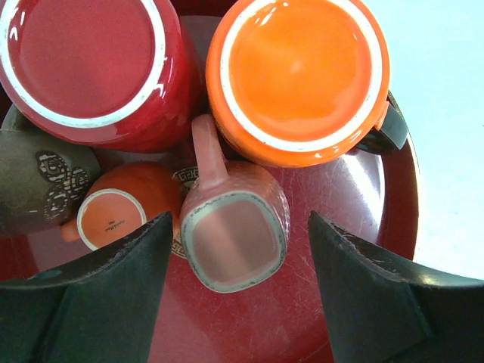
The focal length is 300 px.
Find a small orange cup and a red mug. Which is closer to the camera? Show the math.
Small orange cup: pixel (134, 192), depth: about 16.0 cm
Red mug: pixel (104, 75), depth: about 12.2 cm
Depths: 12.2 < 16.0
Answer: red mug
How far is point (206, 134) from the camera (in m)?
0.150
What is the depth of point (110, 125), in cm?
12.4
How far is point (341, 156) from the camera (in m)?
0.211
